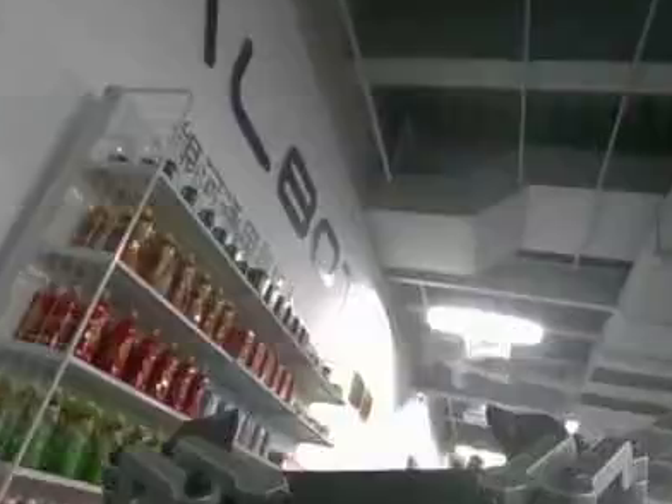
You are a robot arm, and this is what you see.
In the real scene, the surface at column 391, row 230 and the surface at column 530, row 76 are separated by 189 cm, point to point.
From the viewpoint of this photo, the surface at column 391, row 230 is 520 cm away.
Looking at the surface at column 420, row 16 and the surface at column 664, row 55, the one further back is the surface at column 420, row 16.
